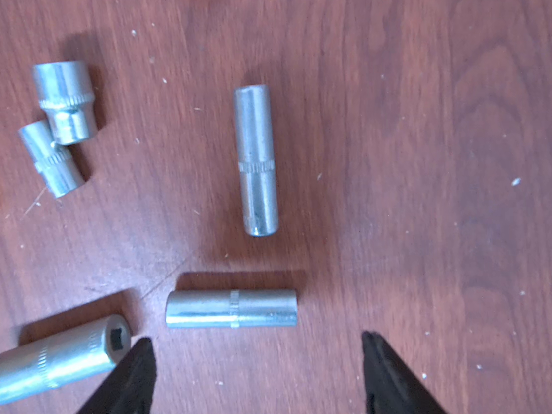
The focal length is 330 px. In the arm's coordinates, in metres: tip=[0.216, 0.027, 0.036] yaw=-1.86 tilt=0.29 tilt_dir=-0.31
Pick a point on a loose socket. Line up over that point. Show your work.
Loose socket: at (230, 309)
Where the gripper would land: (268, 317)
Offset right in the image ≈ -0.013 m
Offset up in the image ≈ 0.002 m
Image right, in the arm's axes = (cos(yaw), sin(yaw)) = (cos(-1.86), sin(-1.86)) = (-0.285, -0.958)
Image up, in the arm's axes = (-sin(yaw), cos(yaw)) = (0.958, -0.285)
Move = offset right · image right + offset up · image up = -0.013 · (-0.285, -0.958) + 0.002 · (0.958, -0.285) = (0.006, 0.012) m
Target = tip + move = (0.216, 0.027) + (0.006, 0.012) = (0.222, 0.039) m
Distance to move = √(0.006² + 0.012²) = 0.013 m
Already lined up (within 0.02 m)? 0.013 < 0.02, so yes
